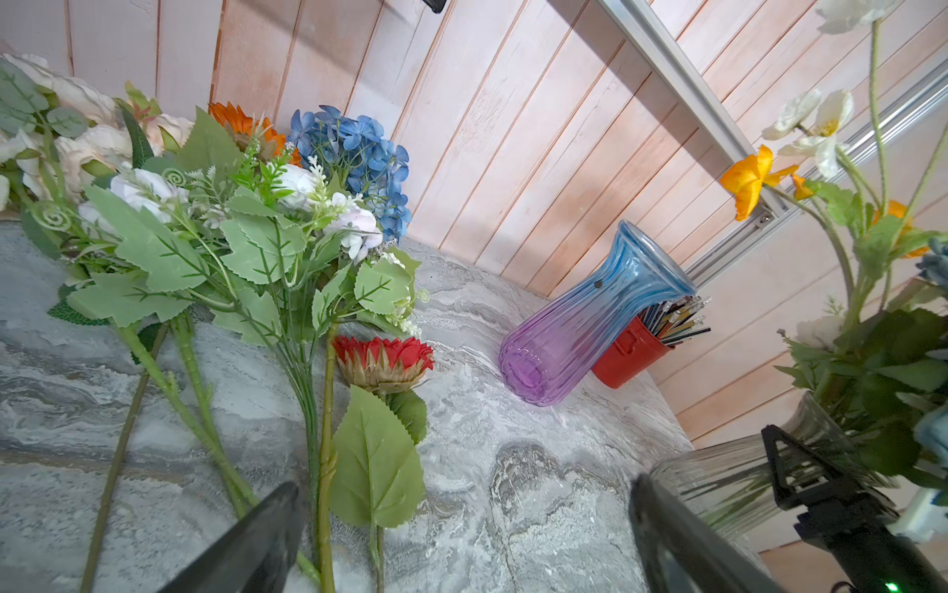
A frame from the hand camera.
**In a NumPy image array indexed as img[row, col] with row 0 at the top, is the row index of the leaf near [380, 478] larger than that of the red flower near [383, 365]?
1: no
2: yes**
2

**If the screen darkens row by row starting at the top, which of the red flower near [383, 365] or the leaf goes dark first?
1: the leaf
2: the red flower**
2

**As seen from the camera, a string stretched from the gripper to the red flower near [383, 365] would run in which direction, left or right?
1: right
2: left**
2

